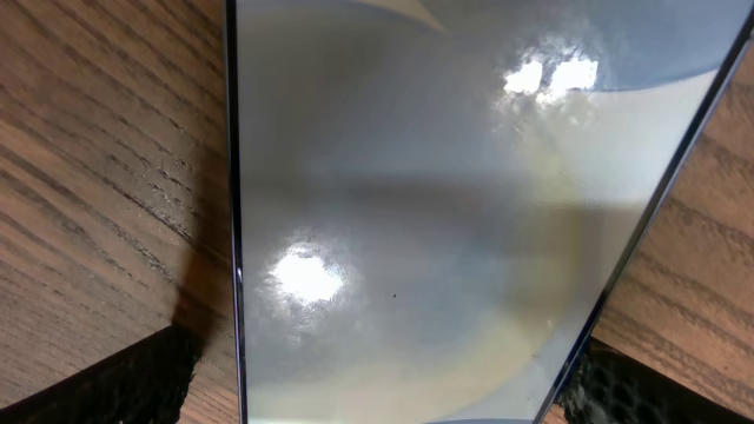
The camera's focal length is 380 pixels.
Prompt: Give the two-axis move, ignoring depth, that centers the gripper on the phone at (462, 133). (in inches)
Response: Jog 0.7 in right and 2.1 in up.

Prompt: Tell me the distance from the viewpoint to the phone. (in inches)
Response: About 2.8 in.

